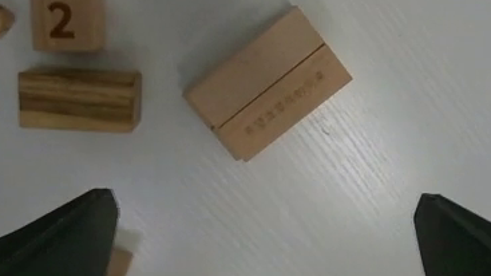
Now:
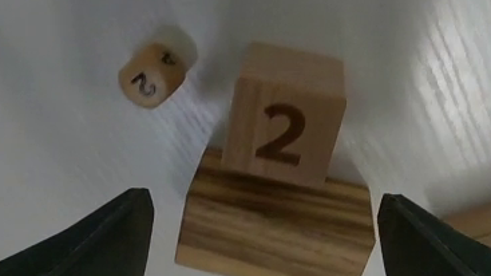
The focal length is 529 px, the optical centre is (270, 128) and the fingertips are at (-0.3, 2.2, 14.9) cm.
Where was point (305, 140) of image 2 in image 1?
[74, 21]
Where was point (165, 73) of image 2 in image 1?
out of view
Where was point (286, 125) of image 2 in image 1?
[61, 14]
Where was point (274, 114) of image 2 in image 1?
[53, 9]
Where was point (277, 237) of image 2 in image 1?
[76, 90]
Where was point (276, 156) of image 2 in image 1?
[61, 34]
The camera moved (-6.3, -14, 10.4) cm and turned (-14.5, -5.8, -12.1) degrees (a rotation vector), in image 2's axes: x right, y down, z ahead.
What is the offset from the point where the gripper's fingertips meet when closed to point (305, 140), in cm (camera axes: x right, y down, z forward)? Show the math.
In image 1: (74, 21)
Lens distortion: small
With the camera's turn undone = (74, 21) rotated by (14.5, 5.8, 12.1) degrees = (160, -160)
Shift in y = -160 - 140 = -300 px
Pixels from centre = -160 - 128 = -288 px
Depth = (focal length · move down - pixels from centre · move ahead) / shift = (529 · (-14) - (-288) · 10.4) / (-300) = (-7406 - (-2995.2)) / (-300) = -4410.8 / (-300) = 14.7 cm
Right of the camera = (x - centre x) · depth / focal length = (305 - 270) · 14.7 / 529 = 1.0 cm
Down from the camera = (y - centre y) · depth / focal length = (140 - 128) · 14.7 / 529 = 0.3 cm
Offset = (right, down, depth) - fingertips = (1.0, 0.3, 14.7) - (-0.3, 2.2, 14.9) = (1.3, -1.9, -0.2) cm
Would the fingertips close on that exact spot? maybe
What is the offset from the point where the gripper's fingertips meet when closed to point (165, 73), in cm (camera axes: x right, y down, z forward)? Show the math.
In image 1: out of view, so can't triangulate
Depth by eye ≈ 15.9 cm
Right of the camera = (x - centre x) · depth / focal length = (165 - 270) · 15.9 / 529 = -3.2 cm
Down from the camera = (y - centre y) · depth / focal length = (73 - 128) · 15.9 / 529 = -1.7 cm
Offset = (right, down, depth) - fingertips = (-3.2, -1.7, 15.9) - (-0.3, 2.2, 14.9) = (-2.9, -3.9, 1.0) cm
Would the fingertips close on that exact spot? no
